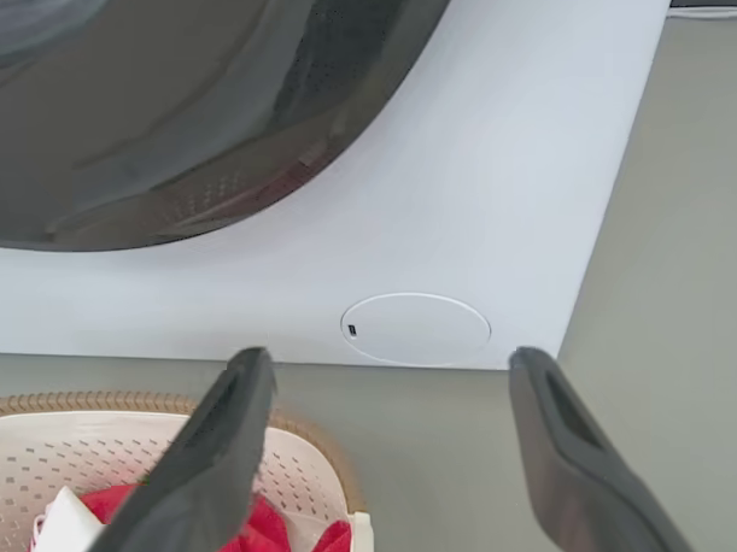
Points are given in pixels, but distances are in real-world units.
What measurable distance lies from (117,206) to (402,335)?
210mm

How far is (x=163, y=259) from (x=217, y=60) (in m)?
0.19

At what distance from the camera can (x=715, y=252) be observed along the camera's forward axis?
531mm

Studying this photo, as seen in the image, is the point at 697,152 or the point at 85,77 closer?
the point at 85,77

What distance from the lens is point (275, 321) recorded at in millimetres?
417

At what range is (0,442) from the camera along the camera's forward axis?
39.4 centimetres

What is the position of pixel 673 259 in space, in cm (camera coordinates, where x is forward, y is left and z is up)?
(53.2, -27.8, 1.4)

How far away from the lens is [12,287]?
418 mm

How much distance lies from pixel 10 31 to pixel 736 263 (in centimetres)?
56.3

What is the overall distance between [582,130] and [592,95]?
19 mm

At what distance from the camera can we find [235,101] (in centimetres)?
21.3

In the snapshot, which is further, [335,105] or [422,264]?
[422,264]

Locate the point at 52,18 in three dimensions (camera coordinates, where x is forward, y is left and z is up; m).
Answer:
(0.226, 0.121, 0.099)

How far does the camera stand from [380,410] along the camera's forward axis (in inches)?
18.88

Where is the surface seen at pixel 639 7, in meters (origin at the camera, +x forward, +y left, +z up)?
(0.197, -0.093, 0.091)

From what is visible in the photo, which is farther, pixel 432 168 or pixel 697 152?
pixel 697 152

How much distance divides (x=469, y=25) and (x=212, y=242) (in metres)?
0.20

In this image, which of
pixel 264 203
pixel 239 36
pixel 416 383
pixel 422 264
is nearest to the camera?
pixel 239 36

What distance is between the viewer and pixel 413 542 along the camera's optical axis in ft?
1.40

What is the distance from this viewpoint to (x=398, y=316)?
1.289 ft

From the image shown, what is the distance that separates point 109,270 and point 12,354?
0.25m

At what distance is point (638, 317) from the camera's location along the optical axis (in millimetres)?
507

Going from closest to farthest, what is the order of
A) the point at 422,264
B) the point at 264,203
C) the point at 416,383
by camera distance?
the point at 264,203, the point at 422,264, the point at 416,383
